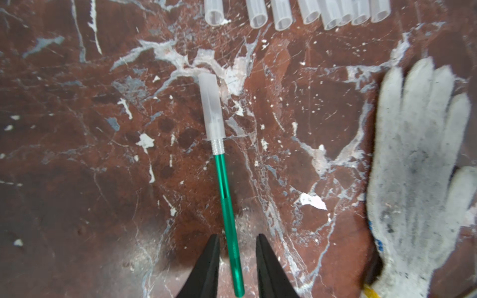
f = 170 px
<question>The green carving knife at (224,185): how do the jaws need to move on all three axes to get there, in m? Leave out the unit. Positive means right and down and forward.</question>
<answer>[-0.009, -0.016, +0.027]</answer>
